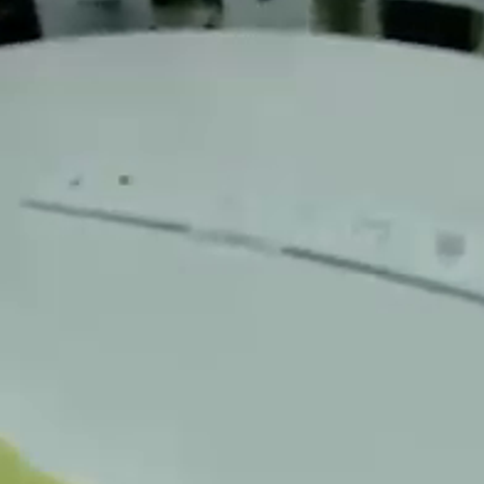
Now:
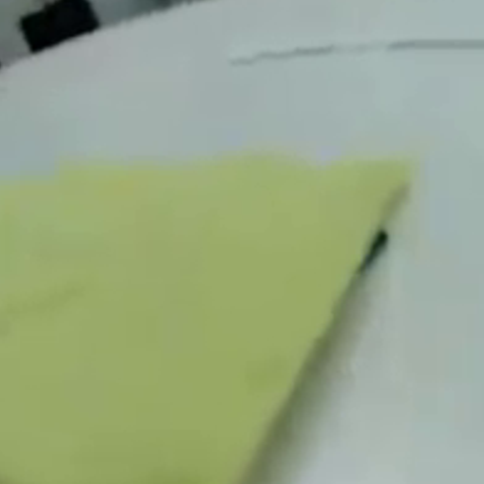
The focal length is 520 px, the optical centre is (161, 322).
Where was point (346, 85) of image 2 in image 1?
[138, 380]
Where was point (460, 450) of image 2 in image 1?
out of view
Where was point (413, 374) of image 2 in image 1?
out of view
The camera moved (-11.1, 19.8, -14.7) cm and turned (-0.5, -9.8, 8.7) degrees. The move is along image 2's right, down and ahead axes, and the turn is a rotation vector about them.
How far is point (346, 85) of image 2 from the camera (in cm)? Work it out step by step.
Same point in image 1: (138, 380)
Lens distortion: too large to triangulate
Depth: about 34.4 cm
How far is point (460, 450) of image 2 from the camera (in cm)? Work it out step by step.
Same point in image 1: out of view, so can't triangulate
Depth: about 12.2 cm
